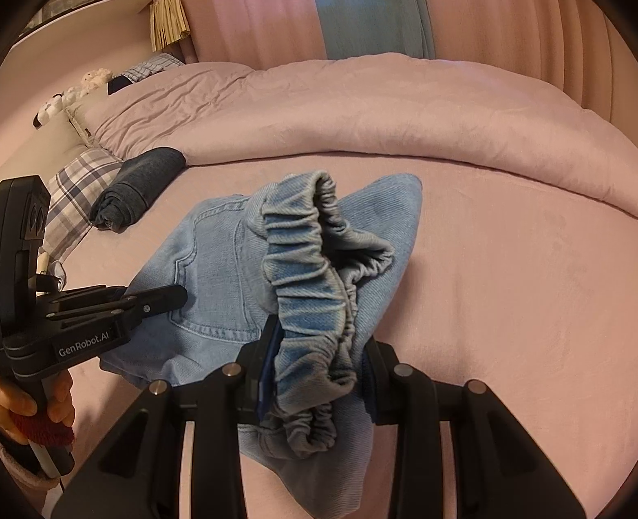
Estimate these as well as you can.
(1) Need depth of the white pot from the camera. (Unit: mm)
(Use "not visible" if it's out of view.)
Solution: not visible
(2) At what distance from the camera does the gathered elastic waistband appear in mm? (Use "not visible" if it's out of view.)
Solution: The gathered elastic waistband sits 100 millimetres from the camera.
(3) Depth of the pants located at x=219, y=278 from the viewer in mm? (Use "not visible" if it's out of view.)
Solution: The camera sees the pants located at x=219, y=278 at a depth of 154 millimetres.
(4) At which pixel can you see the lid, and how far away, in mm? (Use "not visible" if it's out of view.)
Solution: not visible
